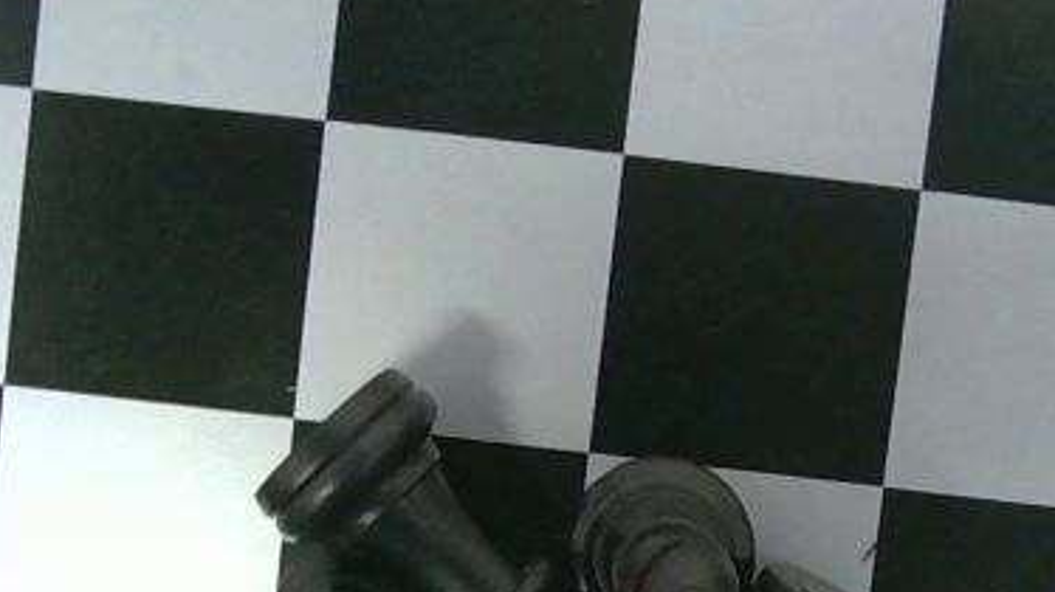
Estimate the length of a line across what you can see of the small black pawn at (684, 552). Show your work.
Physical size ≈ 1.8 cm
Opposite edges: (574, 552), (751, 552)
Apparent size = 751 - 574 = 177 px
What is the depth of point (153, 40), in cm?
11.5
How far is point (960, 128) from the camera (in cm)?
11.6
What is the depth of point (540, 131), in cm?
11.6
